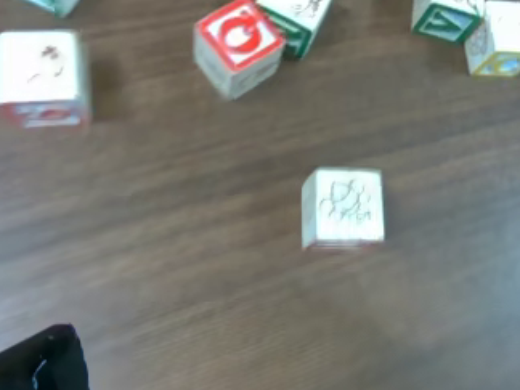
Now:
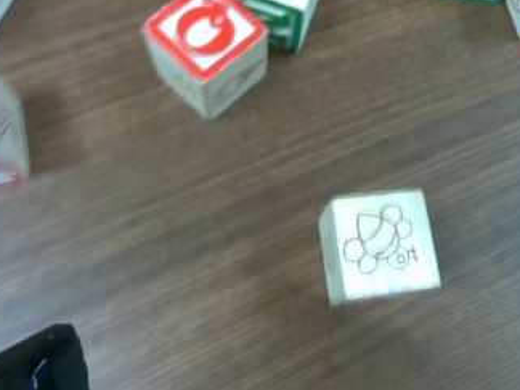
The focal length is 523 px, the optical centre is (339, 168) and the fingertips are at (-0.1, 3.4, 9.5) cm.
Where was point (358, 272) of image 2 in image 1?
[328, 221]
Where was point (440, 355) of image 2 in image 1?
[378, 295]
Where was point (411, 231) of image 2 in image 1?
[369, 199]
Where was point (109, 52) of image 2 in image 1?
[158, 38]
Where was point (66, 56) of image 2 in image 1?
[124, 37]
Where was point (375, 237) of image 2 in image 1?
[343, 200]
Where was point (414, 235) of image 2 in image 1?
[371, 202]
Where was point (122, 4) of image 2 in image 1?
[171, 1]
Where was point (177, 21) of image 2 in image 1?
[220, 25]
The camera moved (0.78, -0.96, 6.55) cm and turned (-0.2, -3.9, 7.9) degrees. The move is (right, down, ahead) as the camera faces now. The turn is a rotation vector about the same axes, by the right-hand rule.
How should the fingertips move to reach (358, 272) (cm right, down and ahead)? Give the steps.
Match in image 1: (328, 221)
Lens distortion: small
With the camera's turn undone = (328, 221) rotated by (0.2, 3.9, -7.9) degrees = (371, 218)
Parallax in y = 218 - 272 = -54 px
Pixels from centre = 218 - 168 = 50 px
Depth = (focal length × move down - pixels from centre × move ahead) / parallax = (523 × (-0.96) - 50 × 6.55) / (-54) = (-502.08 - 327.5) / (-54) = -829.58 / (-54) = 15.4 cm
Right of the camera = (x - centre x) × depth / focal length = (358 - 339) × 15.4 / 523 = 0.6 cm
Down from the camera = (y - centre y) × depth / focal length = (272 - 168) × 15.4 / 523 = 3.1 cm
From the fingertips = (right, down, depth) - fingertips = (0.6, 3.1, 15.4) - (-0.1, 3.4, 9.5) = (0.7, -0.3, 5.9) cm
Between the fingers? no
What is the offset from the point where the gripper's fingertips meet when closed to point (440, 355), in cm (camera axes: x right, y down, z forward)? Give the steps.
Match in image 1: (378, 295)
Lens distortion: small
With the camera's turn undone = (378, 295) rotated by (0.2, 3.9, -7.9) degrees = (431, 285)
Parallax in y = 285 - 355 = -70 px
Pixels from centre = 285 - 168 = 117 px
Depth = (focal length × move down - pixels from centre × move ahead) / parallax = (523 × (-0.96) - 117 × 6.55) / (-70) = (-502.08 - 766.35) / (-70) = -1268.43 / (-70) = 18.1 cm
Right of the camera = (x - centre x) × depth / focal length = (440 - 339) × 18.1 / 523 = 3.5 cm
Down from the camera = (y - centre y) × depth / focal length = (355 - 168) × 18.1 / 523 = 6.5 cm
From the fingertips = (right, down, depth) - fingertips = (3.5, 6.5, 18.1) - (-0.1, 3.4, 9.5) = (3.6, 3.1, 8.6) cm
Between the fingers? no
